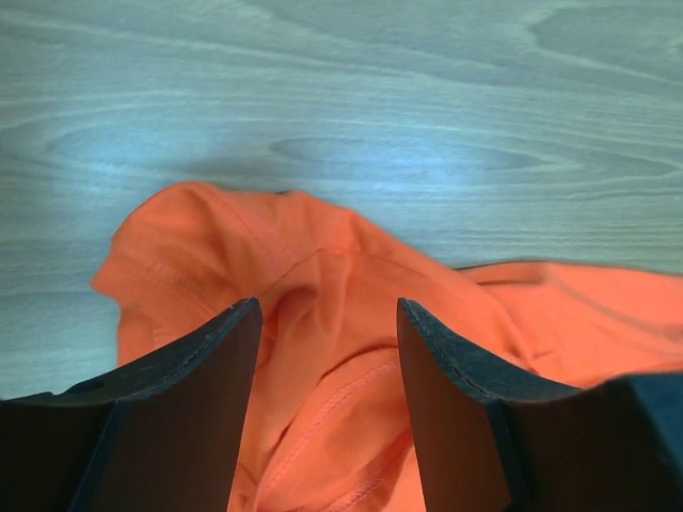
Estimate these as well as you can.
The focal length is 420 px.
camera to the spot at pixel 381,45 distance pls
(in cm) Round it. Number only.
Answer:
21
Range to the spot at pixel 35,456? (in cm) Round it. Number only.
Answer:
5
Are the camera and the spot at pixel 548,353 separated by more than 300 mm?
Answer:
no
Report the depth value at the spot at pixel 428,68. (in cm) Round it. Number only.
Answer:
22
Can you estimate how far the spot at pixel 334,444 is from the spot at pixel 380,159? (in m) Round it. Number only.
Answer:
0.15
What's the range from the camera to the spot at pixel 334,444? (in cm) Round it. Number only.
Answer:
20
